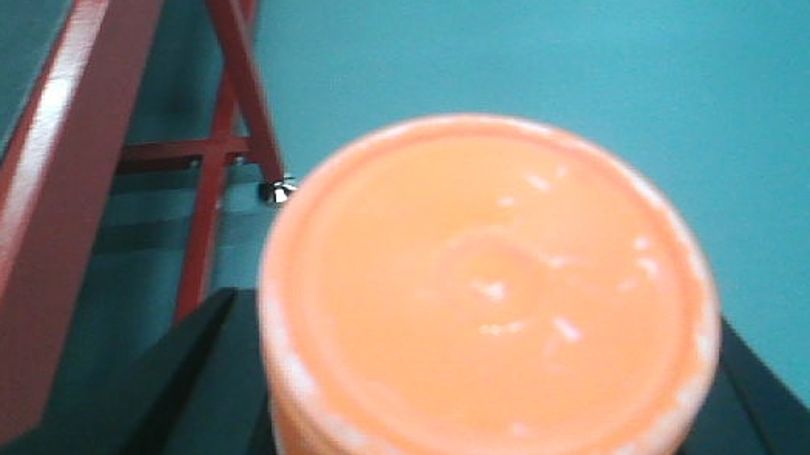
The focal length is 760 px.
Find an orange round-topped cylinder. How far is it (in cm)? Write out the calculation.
Position in the image: (488, 307)
Endpoints: (259, 317), (719, 317)
Size in the image = 719 − 259 = 460 px
Physical size ≈ 5.2 cm
Depth = focal length × physical size ÷ size in the image = 760 × 5.2 ÷ 460 = 8.6 cm
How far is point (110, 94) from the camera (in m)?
0.679
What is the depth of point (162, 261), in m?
1.389
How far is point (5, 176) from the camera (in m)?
0.521
